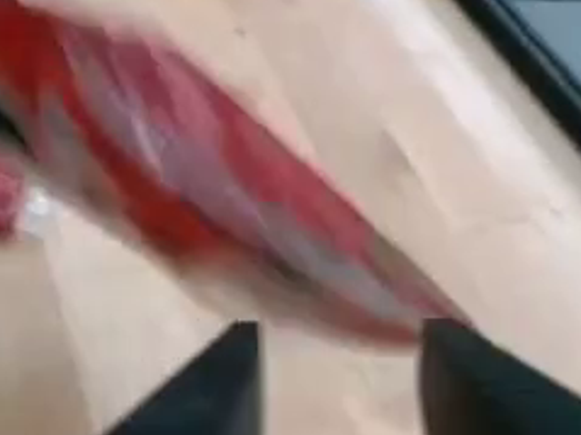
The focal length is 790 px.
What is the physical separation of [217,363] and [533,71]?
434mm

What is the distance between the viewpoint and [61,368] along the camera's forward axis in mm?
277

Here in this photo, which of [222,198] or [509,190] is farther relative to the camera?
[509,190]

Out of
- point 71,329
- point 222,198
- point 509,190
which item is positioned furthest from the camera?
point 509,190

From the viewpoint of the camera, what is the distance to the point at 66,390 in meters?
0.271

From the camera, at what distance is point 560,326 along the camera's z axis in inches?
13.89

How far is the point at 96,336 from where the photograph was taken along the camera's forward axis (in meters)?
0.289

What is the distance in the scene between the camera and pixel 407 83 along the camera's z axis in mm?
454

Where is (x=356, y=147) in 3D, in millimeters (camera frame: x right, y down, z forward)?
(33, -36, 403)

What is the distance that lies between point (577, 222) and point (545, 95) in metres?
0.098

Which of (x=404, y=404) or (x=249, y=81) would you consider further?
(x=249, y=81)

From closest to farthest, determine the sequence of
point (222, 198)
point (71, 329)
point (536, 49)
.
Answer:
point (222, 198) → point (71, 329) → point (536, 49)

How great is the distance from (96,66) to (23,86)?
0.043 ft

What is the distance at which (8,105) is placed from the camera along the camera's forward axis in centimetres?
13.6

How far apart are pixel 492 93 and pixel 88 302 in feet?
0.919

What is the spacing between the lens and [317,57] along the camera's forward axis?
0.448 metres

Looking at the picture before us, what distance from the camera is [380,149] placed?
0.406 meters

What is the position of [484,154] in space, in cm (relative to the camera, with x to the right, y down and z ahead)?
(10.4, -3.4, 42.5)

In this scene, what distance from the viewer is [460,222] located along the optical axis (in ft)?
1.259

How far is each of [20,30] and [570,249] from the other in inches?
12.56

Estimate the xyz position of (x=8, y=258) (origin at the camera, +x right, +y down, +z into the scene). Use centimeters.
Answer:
(-11.0, 1.6, 30.2)

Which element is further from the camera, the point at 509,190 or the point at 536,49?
the point at 536,49

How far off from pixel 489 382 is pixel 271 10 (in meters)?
0.413
